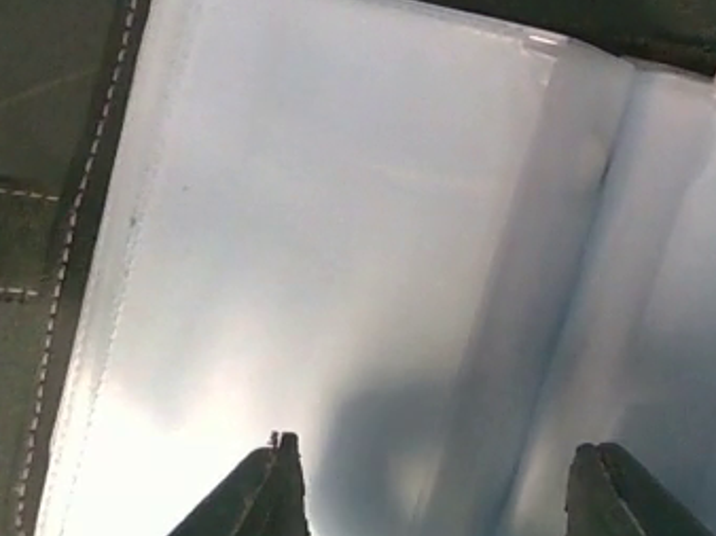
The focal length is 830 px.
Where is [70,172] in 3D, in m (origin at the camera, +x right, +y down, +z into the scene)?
(-0.048, -0.016, 0.142)

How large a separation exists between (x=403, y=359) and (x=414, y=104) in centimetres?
3.1

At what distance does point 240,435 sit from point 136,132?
45 mm

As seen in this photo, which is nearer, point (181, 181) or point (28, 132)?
point (181, 181)

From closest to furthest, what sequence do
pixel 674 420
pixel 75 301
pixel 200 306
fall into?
pixel 674 420 < pixel 200 306 < pixel 75 301

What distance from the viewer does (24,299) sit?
0.149 meters

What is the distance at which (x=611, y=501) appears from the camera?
78 mm

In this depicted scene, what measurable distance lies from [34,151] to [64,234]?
0.016 metres

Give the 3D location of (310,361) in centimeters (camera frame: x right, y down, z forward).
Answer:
(-0.6, 1.2, 10.8)

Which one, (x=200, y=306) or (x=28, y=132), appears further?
(x=28, y=132)

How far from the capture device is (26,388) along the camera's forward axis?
0.149m

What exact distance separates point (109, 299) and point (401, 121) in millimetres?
53

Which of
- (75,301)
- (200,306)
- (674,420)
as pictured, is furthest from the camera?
(75,301)

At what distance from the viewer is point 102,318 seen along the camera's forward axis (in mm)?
125

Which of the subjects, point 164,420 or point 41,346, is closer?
point 164,420

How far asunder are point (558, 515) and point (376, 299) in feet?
0.114

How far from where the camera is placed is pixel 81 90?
0.141 m

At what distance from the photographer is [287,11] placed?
0.106m

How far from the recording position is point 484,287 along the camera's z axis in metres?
0.099

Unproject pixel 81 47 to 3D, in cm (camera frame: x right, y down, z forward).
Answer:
(-4.7, -3.7, 14.0)

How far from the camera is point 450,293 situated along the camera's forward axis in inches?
3.94

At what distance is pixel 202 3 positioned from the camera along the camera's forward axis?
11.3cm
